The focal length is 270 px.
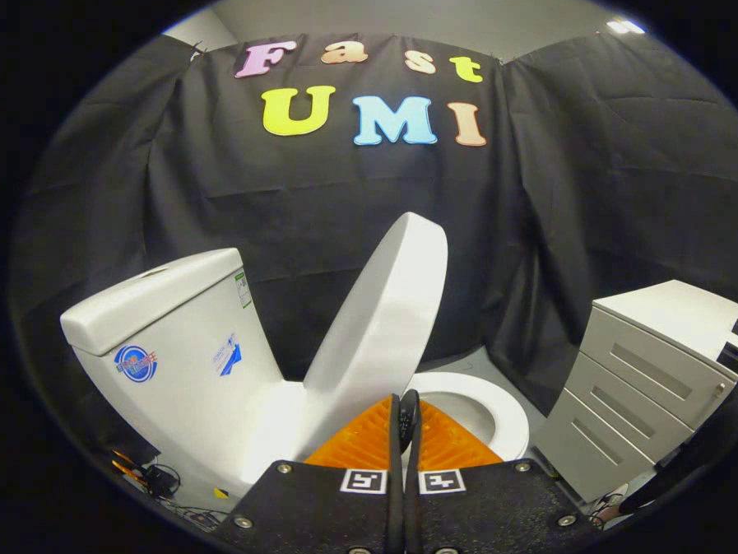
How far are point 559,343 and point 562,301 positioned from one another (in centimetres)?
22.9

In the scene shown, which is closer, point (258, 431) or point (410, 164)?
point (258, 431)

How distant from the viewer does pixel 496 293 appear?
4.051 feet

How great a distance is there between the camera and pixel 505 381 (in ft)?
3.428

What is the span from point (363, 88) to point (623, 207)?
1.287 m

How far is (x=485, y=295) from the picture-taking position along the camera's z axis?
4.097ft

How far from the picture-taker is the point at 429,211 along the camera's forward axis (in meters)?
1.115

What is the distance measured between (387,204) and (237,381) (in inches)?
37.37

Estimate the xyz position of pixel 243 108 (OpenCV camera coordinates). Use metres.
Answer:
(-0.635, -0.887, 0.870)

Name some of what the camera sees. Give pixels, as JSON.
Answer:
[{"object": "grey drawer cabinet", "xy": [648, 374]}, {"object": "white lid", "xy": [385, 316]}]

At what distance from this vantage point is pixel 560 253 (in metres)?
0.898

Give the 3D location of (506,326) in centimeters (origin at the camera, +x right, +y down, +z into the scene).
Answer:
(69.3, 29.3, 120.2)

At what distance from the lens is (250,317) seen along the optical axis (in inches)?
19.28

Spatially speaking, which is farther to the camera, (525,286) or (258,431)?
(525,286)

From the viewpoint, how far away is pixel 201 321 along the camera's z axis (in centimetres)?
32.4

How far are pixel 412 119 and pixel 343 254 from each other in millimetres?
789

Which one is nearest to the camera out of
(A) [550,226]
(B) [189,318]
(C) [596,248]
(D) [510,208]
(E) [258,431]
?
(B) [189,318]

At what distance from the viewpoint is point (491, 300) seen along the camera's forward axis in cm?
125.0
